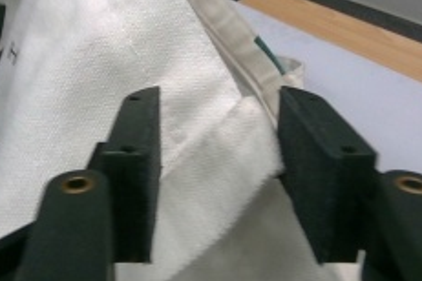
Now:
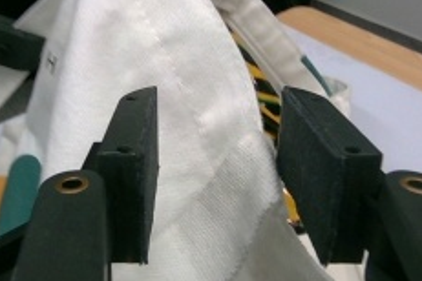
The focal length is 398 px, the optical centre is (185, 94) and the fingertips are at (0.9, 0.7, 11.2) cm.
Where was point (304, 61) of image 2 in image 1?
[257, 41]
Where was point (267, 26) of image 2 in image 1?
[220, 8]
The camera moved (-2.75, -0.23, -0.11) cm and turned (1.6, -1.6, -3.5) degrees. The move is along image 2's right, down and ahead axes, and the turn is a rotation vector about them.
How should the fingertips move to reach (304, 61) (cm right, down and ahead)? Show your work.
Same point in image 1: (257, 41)
Lens distortion: small
With the camera's turn undone = (257, 41) rotated by (-1.6, 1.6, 3.5) degrees = (271, 57)
Parallax in x = 271 - 304 = -33 px
Pixels from centre = 271 - 185 = 86 px
Depth = (focal length * move right - pixels from centre * move ahead) / parallax = (398 * (-2.75) - 86 * (-0.11)) / (-33) = (-1094.5 - (-9.46)) / (-33) = -1085.04 / (-33) = 32.9 cm
Right of the camera = (x - centre x) * depth / focal length = (304 - 185) * 32.9 / 398 = 9.8 cm
Down from the camera = (y - centre y) * depth / focal length = (61 - 94) * 32.9 / 398 = -2.7 cm
Offset = (right, down, depth) - fingertips = (9.8, -2.7, 32.9) - (0.9, 0.7, 11.2) = (8.9, -3.4, 21.7) cm
Would the fingertips close on that exact spot? no
